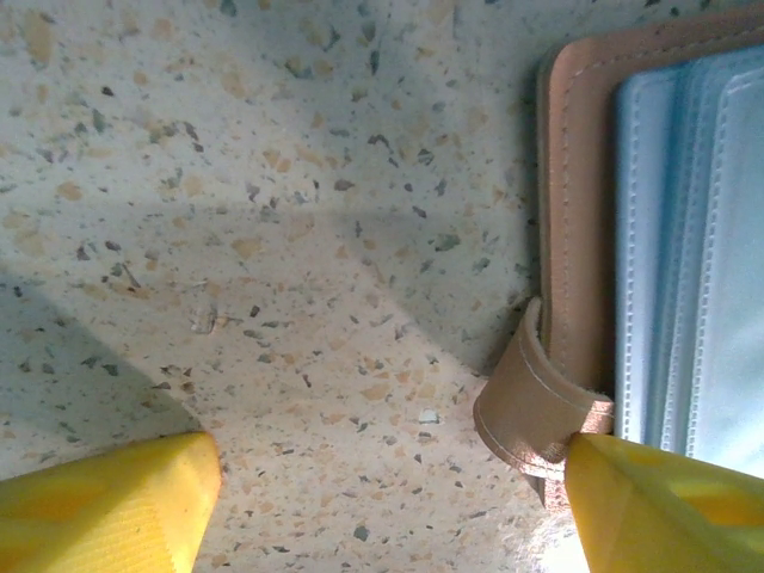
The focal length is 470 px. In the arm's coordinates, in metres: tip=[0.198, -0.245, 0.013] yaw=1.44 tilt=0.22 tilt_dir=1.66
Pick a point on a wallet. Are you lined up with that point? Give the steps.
Wallet: pixel (550, 388)
Where the gripper would land: (383, 438)
Error right in the picture ≈ 0.029 m
Error up in the picture ≈ 0.017 m
Picture right, in the arm's axes = (cos(yaw), sin(yaw)) = (cos(1.44), sin(1.44)) = (0.130, 0.991)
Picture up, in the arm's axes = (-sin(yaw), cos(yaw)) = (-0.991, 0.130)
Move = error right · picture right + error up · picture up = 0.029 · (0.130, 0.991) + 0.017 · (-0.991, 0.130) = (-0.013, 0.031) m
Goal = tip + move = (0.198, -0.245) + (-0.013, 0.031) = (0.185, -0.214) m
Length of the move = √((-0.013)² + 0.031²) = 0.034 m
Lined up (within 0.02 m)? 0.034 ≥ 0.02, so no
